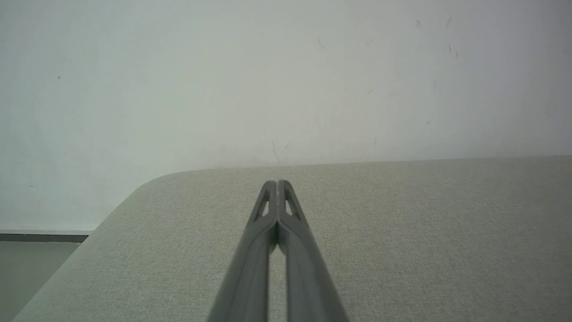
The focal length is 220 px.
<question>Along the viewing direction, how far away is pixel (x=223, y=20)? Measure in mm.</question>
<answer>453 millimeters</answer>
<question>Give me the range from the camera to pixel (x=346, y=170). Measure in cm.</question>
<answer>39.2 centimeters</answer>
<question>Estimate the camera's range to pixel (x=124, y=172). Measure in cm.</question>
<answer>65.3 centimeters</answer>
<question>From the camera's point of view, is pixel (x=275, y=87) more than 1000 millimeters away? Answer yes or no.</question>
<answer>no</answer>
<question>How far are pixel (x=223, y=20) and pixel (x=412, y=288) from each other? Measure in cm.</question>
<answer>54.6 centimeters</answer>
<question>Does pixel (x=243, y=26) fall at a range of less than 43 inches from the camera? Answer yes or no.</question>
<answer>yes</answer>
